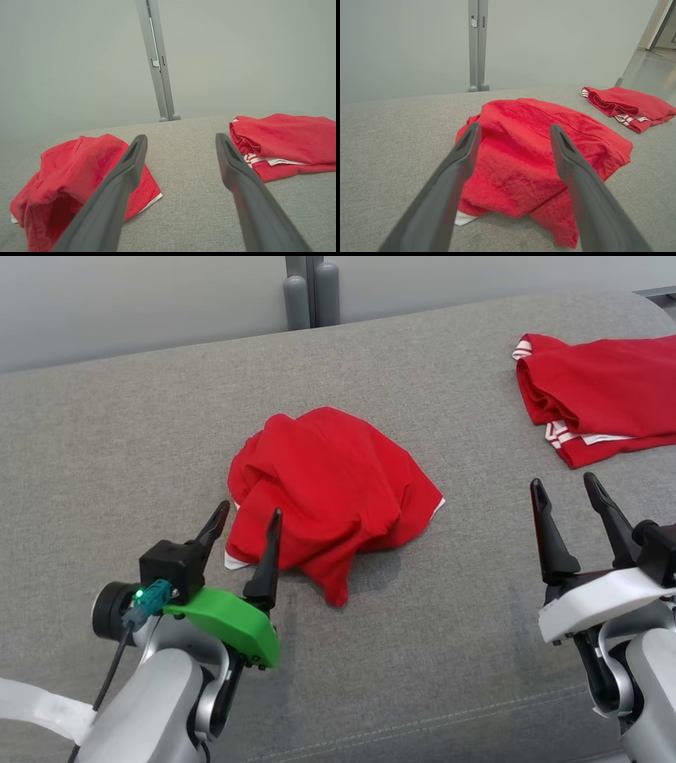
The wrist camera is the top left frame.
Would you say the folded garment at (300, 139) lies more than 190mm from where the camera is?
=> Yep.
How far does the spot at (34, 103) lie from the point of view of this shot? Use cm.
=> 80.1
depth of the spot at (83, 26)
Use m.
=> 0.631
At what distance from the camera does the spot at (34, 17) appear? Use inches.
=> 24.7
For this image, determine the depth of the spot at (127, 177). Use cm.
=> 7.8
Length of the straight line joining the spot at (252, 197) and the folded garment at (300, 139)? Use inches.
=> 11.4
